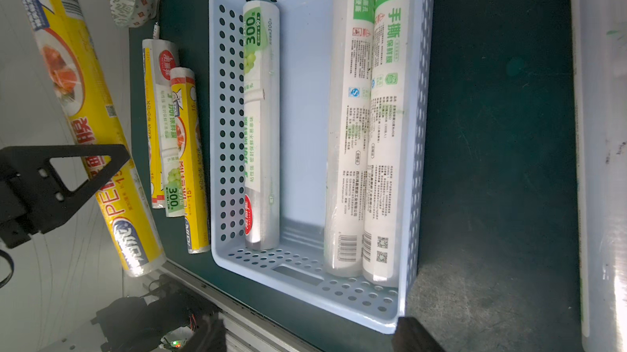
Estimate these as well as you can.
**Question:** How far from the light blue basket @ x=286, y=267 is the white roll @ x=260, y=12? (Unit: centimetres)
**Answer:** 29.8 centimetres

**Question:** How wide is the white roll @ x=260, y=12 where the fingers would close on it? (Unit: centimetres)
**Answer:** 4.5 centimetres

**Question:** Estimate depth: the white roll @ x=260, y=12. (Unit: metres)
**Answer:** 0.334 metres

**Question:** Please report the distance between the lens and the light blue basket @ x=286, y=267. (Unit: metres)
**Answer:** 0.327 metres

